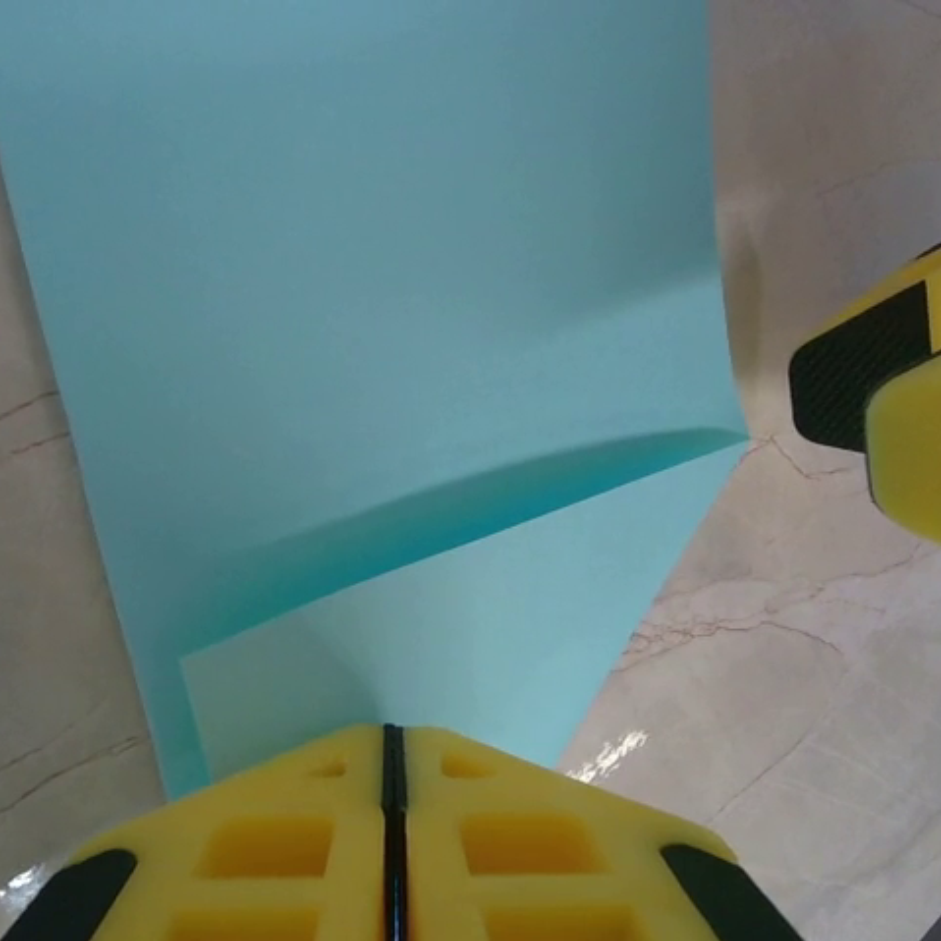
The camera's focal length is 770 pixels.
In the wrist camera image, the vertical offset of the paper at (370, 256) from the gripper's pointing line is 54 millimetres up.
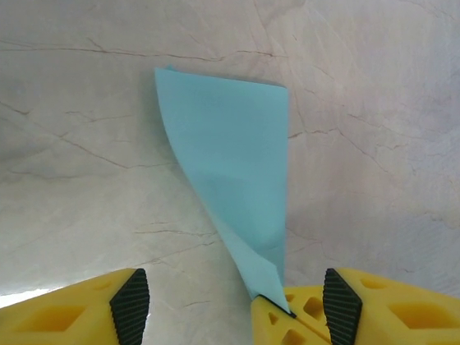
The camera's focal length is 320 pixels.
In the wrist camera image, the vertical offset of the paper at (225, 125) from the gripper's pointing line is 13 millimetres up.
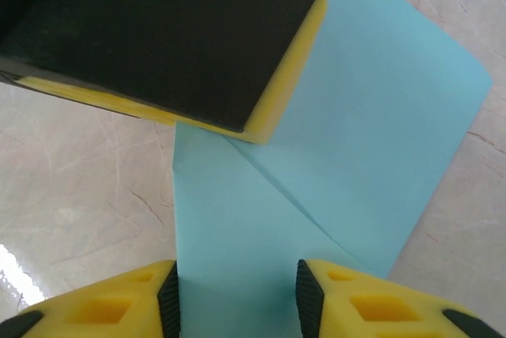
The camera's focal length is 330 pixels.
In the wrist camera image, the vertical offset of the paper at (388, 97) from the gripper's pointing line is 34 millimetres up.
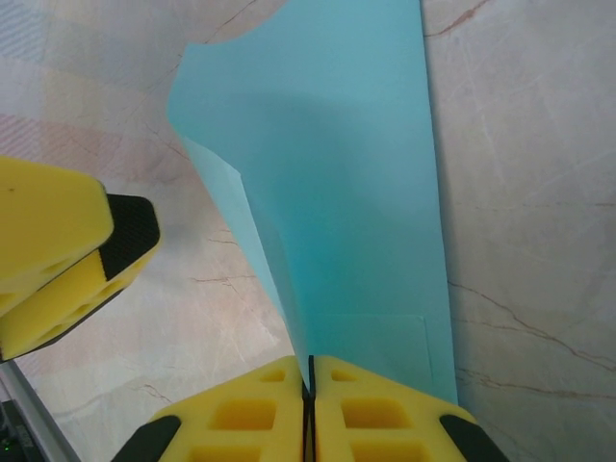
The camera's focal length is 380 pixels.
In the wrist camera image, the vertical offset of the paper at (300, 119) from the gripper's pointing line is 52 millimetres up.
